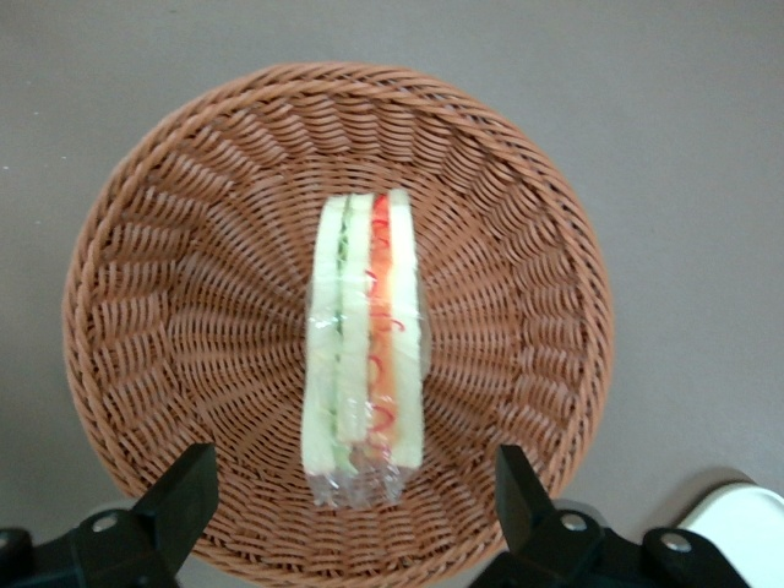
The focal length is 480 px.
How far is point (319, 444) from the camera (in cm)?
18.2
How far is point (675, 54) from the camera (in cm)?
28.7
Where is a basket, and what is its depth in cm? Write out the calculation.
Pixel: (135, 282)
Edges: (63, 325), (611, 325)
Size in pixels = 611 − 63 = 548 px
Actual size ≈ 29.1 cm
Depth = focal length × actual size / size in pixels = 480 × 29.1 / 548 = 25.5 cm
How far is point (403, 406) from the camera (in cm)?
19.3
